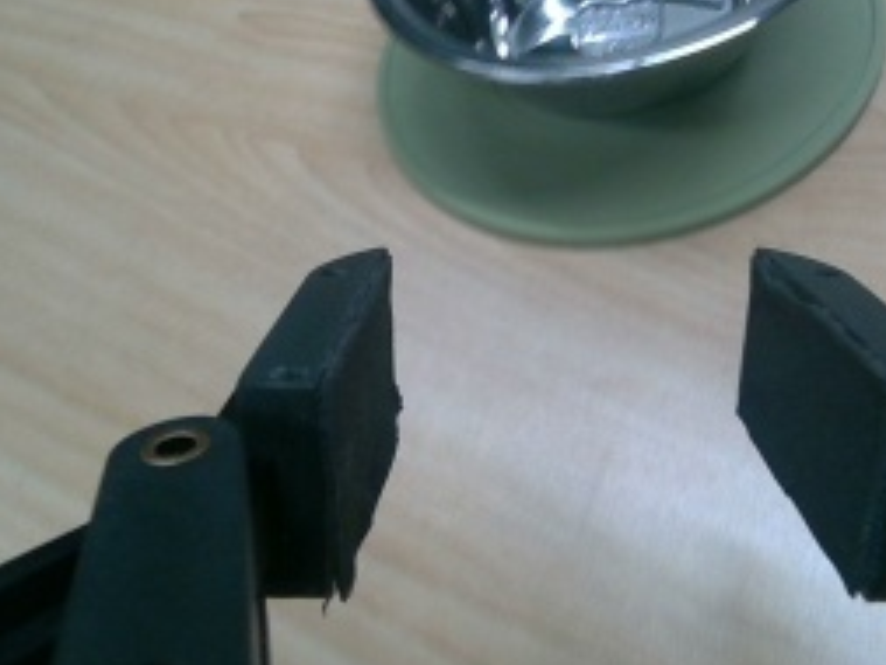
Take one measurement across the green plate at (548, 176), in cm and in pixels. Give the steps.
Physical size ≈ 14.2 cm
Opposite edges: (399, 166), (879, 68)
Apparent size = √((879 - 399)² + (166 - 68)²) = 490 px
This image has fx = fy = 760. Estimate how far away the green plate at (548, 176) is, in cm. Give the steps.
Depth = focal length × physical size / apparent size = 760 × 14.2 / 490 = 22.0 cm
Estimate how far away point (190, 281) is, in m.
0.240
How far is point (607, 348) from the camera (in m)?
0.191
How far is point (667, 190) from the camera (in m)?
0.207
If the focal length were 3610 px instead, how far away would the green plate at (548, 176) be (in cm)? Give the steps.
Depth = focal length × physical size / apparent size = 3610 × 14.2 / 490 = 104.6 cm
